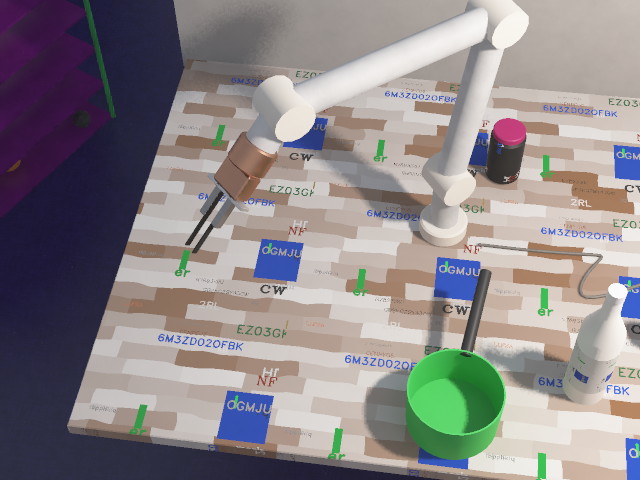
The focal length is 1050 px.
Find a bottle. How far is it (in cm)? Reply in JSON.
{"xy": [596, 350], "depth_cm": 175.6}
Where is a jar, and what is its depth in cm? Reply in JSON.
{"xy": [505, 151], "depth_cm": 213.8}
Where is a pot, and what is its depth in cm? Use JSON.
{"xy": [456, 394], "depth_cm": 190.6}
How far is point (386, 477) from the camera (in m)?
2.654
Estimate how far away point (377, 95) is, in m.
2.396
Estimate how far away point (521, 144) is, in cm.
213.5
